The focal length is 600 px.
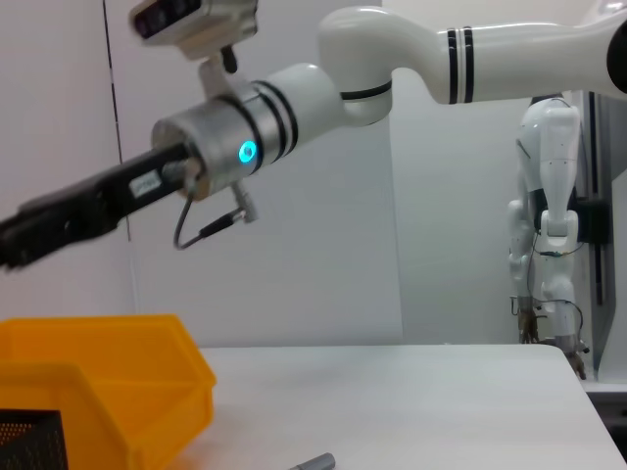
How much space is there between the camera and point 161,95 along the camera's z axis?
0.86 m

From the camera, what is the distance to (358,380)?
2.218 ft

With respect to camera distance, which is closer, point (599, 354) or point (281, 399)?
point (281, 399)

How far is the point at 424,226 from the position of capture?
8.041ft

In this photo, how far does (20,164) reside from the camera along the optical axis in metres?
0.68

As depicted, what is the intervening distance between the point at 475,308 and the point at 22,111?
6.742 feet

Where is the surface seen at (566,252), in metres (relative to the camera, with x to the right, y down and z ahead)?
(0.735, 0.042, 1.704)

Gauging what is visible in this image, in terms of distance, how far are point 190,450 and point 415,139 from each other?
6.753 feet

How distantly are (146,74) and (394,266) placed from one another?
44.6 cm

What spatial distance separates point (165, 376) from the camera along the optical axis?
1.744 feet

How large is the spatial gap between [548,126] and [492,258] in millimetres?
746

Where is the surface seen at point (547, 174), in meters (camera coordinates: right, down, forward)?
(0.702, -0.183, 1.760)

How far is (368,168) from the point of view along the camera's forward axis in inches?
31.84

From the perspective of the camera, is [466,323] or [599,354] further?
[466,323]

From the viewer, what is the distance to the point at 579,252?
74.28 inches

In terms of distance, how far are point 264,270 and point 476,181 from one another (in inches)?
68.12

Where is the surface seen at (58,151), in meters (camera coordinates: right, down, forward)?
(-0.308, -0.107, 0.747)

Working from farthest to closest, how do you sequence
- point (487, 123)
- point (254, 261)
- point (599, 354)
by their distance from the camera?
point (487, 123) → point (599, 354) → point (254, 261)

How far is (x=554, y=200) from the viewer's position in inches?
68.55

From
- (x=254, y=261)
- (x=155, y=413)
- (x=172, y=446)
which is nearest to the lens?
(x=172, y=446)

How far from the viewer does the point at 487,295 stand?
2409 millimetres

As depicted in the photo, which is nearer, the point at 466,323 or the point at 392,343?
the point at 392,343

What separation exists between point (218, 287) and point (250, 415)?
290 millimetres
